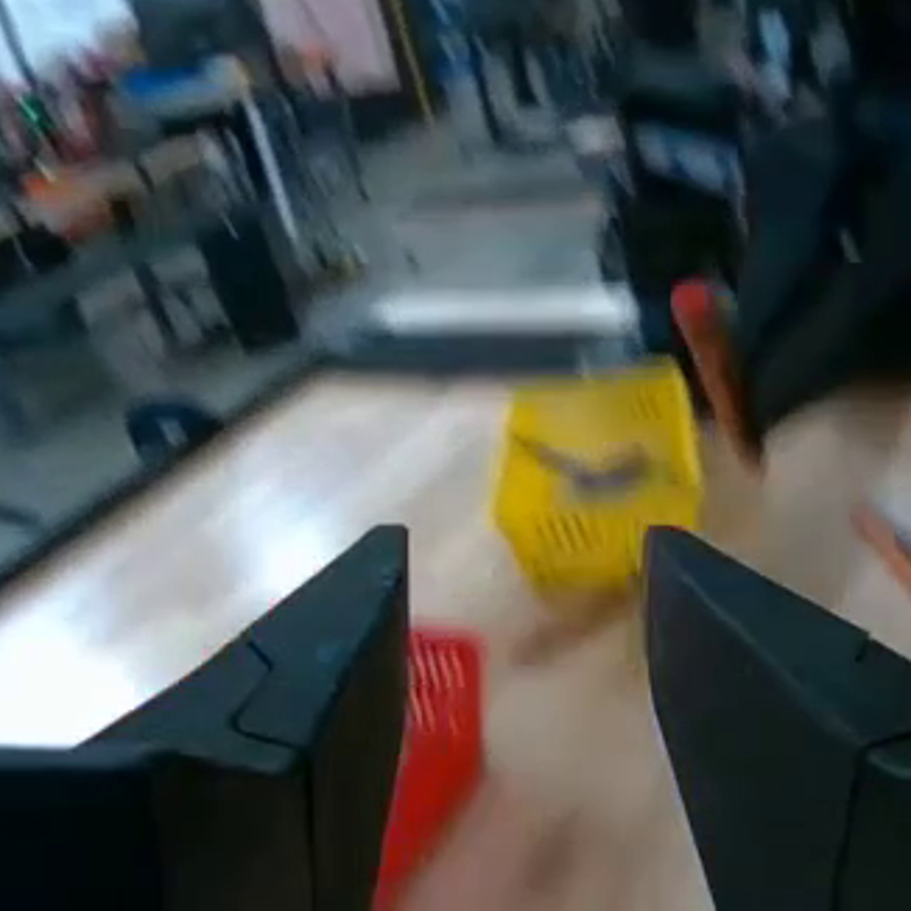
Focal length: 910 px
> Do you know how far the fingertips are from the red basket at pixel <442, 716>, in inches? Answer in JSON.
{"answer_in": 10.9}
